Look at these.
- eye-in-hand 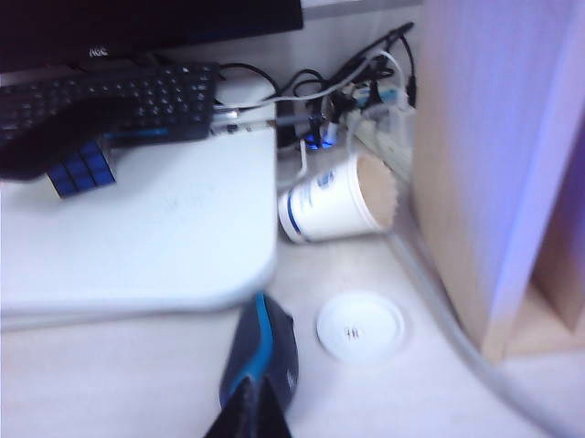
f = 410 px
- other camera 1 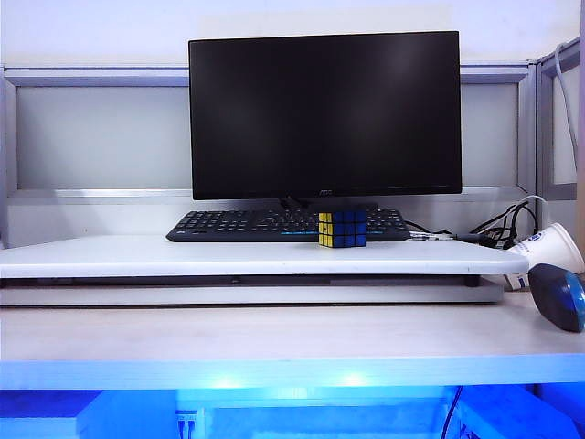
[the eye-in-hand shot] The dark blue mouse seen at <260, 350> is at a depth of 27.3 cm.
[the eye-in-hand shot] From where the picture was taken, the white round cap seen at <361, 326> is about 33.9 cm away.
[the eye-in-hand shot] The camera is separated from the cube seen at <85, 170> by 43.6 cm.
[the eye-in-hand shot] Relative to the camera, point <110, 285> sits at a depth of 33.3 cm.
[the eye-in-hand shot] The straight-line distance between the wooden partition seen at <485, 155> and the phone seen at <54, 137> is 38.9 cm.
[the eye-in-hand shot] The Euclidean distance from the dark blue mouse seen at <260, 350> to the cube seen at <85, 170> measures 29.1 cm.
